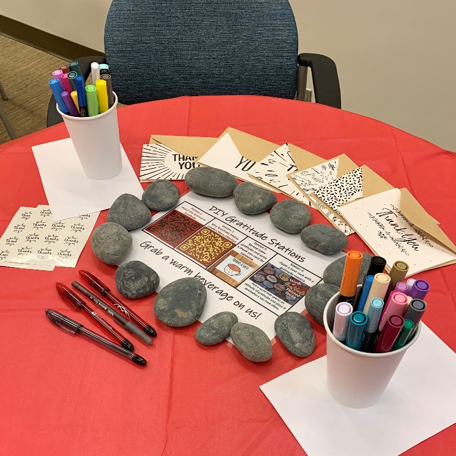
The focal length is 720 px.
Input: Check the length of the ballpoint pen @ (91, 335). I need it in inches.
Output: 5.1 inches
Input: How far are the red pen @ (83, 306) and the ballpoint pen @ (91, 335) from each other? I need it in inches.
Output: 1.7 inches
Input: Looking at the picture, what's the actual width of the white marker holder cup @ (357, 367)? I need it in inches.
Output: 4.1 inches
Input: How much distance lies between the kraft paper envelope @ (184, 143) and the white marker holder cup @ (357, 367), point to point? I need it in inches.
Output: 20.8 inches
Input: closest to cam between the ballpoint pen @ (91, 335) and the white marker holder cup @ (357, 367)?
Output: the white marker holder cup
